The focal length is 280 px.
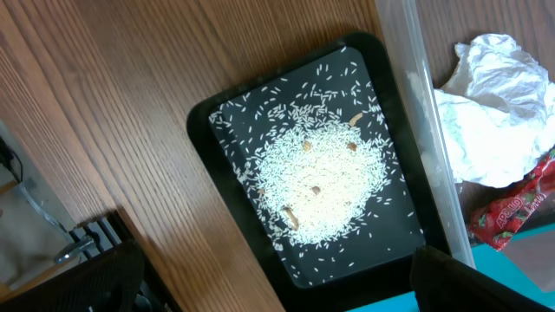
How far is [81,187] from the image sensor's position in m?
0.330

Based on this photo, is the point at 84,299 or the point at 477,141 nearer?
the point at 84,299

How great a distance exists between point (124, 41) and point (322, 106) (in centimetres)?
20.7

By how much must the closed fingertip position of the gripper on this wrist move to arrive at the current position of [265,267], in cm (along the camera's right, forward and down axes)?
(-1.5, 24.4, 10.0)

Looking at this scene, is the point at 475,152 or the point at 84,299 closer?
the point at 84,299

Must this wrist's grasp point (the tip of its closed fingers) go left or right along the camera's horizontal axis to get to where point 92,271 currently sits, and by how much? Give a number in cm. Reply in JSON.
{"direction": "left", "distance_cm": 4.6}

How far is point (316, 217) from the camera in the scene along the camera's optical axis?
1.056 ft

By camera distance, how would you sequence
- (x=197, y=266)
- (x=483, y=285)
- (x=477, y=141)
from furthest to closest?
1. (x=197, y=266)
2. (x=477, y=141)
3. (x=483, y=285)

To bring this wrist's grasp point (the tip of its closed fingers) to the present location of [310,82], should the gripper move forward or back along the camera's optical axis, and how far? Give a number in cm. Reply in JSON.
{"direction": "forward", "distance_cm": 18.2}

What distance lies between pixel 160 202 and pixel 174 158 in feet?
0.197

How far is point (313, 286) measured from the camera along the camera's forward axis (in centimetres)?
35.5

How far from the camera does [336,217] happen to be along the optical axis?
32.1 cm

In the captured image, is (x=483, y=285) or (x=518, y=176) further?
(x=518, y=176)

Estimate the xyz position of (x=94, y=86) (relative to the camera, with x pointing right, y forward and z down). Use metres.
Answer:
(-0.194, 0.293, -0.074)

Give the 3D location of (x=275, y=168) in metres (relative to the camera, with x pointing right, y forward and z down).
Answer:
(-0.004, 0.306, 0.013)

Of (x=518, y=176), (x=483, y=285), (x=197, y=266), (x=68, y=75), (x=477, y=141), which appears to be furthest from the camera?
(x=197, y=266)

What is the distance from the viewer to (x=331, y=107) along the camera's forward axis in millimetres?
284

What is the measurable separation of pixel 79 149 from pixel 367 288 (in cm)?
36.8

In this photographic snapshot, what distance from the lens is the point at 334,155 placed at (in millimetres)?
298

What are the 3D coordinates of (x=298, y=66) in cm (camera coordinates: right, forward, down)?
(1.9, 27.3, -8.8)

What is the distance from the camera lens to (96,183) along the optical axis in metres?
0.328

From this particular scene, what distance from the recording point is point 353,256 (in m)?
0.337

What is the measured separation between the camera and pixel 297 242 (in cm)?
33.5

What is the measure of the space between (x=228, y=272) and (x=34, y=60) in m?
0.319

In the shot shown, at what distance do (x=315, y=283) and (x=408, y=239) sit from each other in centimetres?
12.5

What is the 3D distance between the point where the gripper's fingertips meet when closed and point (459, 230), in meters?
0.194
